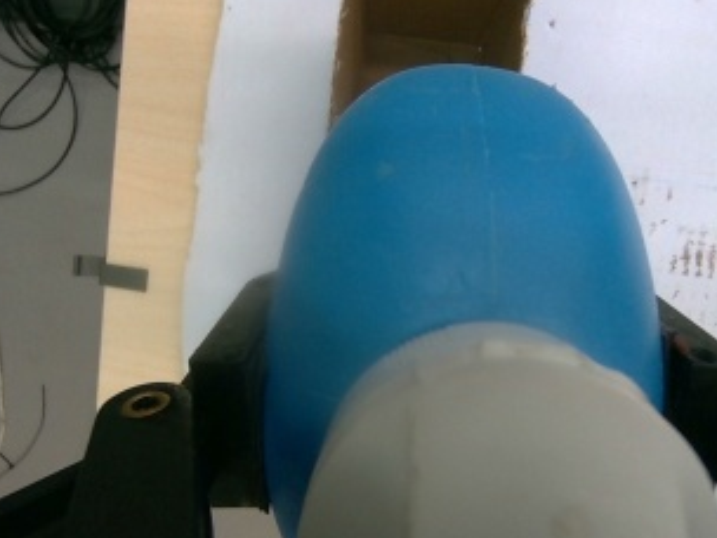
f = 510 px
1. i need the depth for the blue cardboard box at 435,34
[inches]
15.9in
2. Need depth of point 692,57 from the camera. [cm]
40.7cm
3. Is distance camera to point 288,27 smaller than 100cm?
yes
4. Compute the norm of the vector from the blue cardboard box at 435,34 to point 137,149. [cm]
27.8cm
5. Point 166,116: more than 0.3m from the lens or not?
yes
